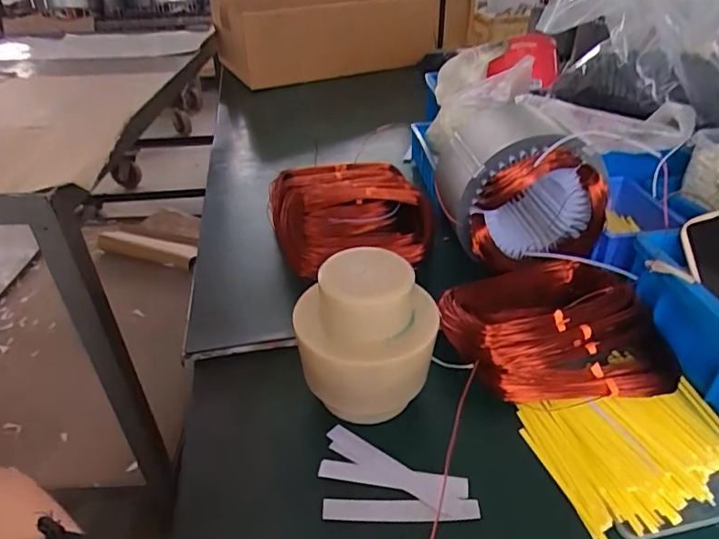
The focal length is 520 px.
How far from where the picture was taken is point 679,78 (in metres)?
0.668

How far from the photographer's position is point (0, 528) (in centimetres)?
25.3

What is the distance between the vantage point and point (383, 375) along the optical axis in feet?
1.226

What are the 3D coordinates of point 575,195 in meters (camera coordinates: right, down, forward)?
(0.220, -0.076, 0.537)

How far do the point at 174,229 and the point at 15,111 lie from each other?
2.876 ft

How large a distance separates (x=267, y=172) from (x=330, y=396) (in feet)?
1.786

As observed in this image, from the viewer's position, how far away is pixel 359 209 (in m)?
0.656

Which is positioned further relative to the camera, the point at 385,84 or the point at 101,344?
the point at 385,84

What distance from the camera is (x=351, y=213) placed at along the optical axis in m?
0.660

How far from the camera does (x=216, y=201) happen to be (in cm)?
80.7

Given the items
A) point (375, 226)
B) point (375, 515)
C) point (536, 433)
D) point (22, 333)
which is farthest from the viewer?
point (22, 333)

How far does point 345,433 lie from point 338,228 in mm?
298

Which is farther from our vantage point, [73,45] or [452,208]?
[73,45]

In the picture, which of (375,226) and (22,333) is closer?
(375,226)

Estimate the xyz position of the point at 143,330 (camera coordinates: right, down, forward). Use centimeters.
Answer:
(-63.2, 17.9, 151.1)

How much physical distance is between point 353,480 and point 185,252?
139.5 centimetres

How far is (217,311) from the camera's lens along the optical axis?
54.2cm

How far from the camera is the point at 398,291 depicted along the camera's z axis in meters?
0.374

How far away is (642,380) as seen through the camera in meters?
0.435

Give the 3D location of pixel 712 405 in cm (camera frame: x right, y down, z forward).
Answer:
(29.2, 11.3, 43.1)

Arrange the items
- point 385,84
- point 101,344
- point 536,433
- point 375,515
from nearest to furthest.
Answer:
point 375,515, point 536,433, point 101,344, point 385,84

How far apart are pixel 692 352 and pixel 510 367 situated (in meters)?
0.163

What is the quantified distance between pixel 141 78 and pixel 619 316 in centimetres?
111.1
